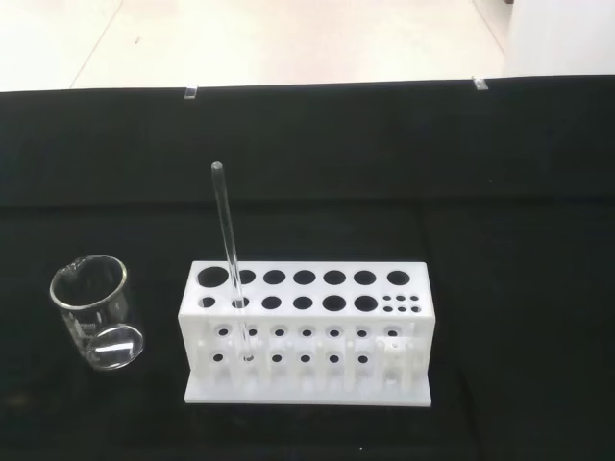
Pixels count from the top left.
> depth of the rack at (306, 331)
That's 0.530 m.
> Measure how much further back the surface at (4, 58) is relative to the rod at (232, 260).
Depth difference is 2.122 m.
> What's the range from the camera to the surface at (103, 106)?
About 0.980 m.
> How far off is the surface at (475, 26) from whoever took this picture?
Approximately 2.867 m.
> What is the range offset of the surface at (304, 234) behind the surface at (180, 395)?
By about 0.169 m.
> what is distance between the rack at (306, 331) and the rod at (232, 260)
Approximately 0.102 m.
